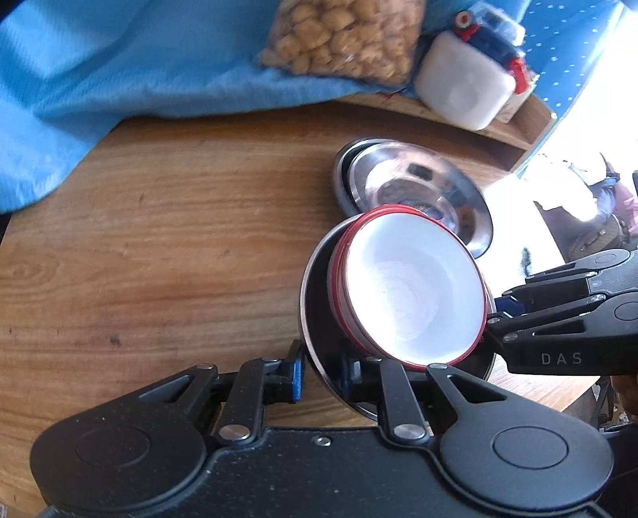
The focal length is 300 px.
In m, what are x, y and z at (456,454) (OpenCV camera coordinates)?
(0.028, 0.038, 0.049)

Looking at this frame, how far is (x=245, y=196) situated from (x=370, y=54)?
0.191 metres

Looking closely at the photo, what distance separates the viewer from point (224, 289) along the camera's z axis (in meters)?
0.209

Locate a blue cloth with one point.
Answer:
[119, 71]

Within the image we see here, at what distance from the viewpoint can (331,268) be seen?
13.8cm

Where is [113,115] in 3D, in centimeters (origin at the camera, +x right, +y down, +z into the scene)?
(-23.6, -18.0, 24.1)

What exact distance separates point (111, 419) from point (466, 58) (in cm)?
37.5

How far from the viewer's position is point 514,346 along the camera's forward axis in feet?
0.378

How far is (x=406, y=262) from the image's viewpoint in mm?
155

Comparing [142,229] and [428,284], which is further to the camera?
[142,229]

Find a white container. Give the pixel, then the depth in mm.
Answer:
(462, 92), 256 mm

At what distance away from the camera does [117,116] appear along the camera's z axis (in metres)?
0.247

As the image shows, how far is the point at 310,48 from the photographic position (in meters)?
0.226

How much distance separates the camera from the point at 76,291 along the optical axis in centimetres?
17.3

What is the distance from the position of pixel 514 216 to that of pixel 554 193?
107.9cm

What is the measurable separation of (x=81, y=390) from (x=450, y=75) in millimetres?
439

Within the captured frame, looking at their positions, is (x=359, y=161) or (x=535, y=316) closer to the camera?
(x=535, y=316)

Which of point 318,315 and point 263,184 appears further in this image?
point 263,184

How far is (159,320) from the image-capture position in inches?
7.26

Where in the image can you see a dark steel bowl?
(319, 318)
